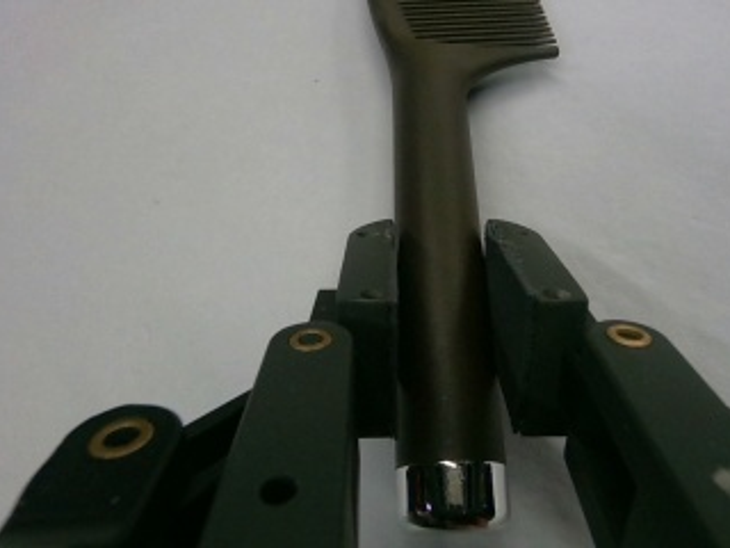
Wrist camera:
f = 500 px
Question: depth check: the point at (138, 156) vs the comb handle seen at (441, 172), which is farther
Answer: the point at (138, 156)

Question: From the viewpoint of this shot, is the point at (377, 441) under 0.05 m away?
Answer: no

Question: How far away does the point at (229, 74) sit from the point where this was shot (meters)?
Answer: 0.168 m

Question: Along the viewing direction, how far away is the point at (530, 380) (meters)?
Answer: 0.073 m

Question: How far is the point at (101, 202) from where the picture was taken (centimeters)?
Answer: 15.7 cm

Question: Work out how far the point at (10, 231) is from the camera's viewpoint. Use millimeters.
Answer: 162 mm

